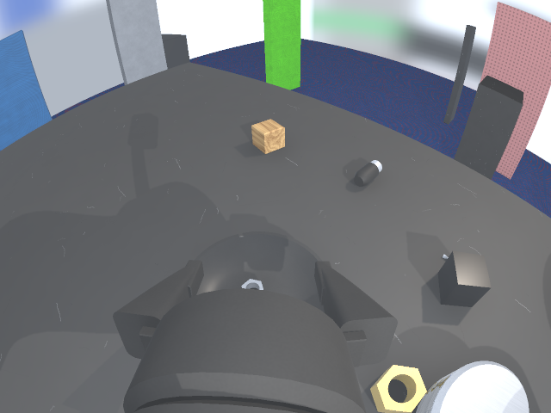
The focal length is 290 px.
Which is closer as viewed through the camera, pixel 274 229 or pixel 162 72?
pixel 274 229

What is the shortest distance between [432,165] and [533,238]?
6.77 inches

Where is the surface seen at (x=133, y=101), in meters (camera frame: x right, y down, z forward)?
(-0.317, -0.236, 0.554)

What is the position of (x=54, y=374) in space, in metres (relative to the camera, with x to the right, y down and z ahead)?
(-0.186, 0.142, 0.159)

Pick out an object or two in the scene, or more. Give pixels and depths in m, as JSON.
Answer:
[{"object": "cube", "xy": [268, 136], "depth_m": 0.353}, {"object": "nut", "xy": [253, 284], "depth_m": 0.222}, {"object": "plug", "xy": [368, 173], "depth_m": 0.307}, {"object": "block", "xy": [463, 280], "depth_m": 0.186}]

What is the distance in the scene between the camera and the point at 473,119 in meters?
1.35

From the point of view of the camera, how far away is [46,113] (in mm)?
1316

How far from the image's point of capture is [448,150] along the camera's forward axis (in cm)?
201.4

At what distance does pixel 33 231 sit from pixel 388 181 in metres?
0.46

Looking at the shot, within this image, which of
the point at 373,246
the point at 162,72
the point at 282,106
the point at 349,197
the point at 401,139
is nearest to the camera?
the point at 373,246

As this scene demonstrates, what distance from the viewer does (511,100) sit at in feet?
3.62

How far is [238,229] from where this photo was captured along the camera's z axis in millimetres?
277

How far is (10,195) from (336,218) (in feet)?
1.68

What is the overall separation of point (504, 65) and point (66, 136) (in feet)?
7.80

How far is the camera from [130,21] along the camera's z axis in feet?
3.97

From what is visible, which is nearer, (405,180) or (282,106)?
(405,180)

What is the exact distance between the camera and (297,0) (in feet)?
7.35

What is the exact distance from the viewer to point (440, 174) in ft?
1.10
